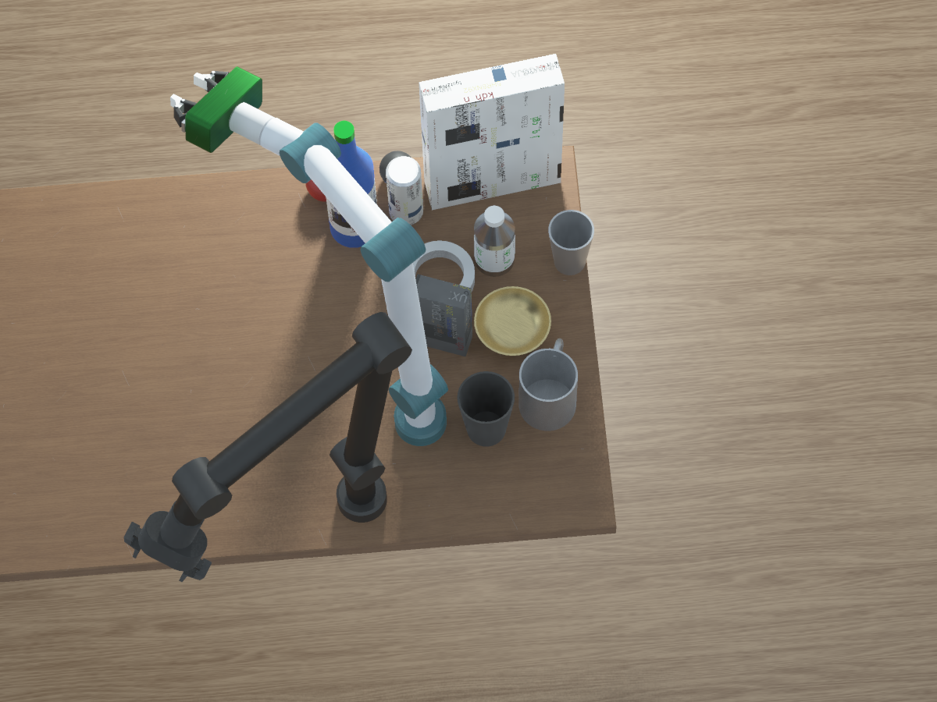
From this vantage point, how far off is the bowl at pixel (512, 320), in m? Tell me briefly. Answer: About 4.09 meters.
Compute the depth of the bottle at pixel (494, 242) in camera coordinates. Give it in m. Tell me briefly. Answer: 4.03 meters.
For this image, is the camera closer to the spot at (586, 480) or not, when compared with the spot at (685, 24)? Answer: Yep
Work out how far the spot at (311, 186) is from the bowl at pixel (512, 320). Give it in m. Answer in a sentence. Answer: I get 0.38 meters.
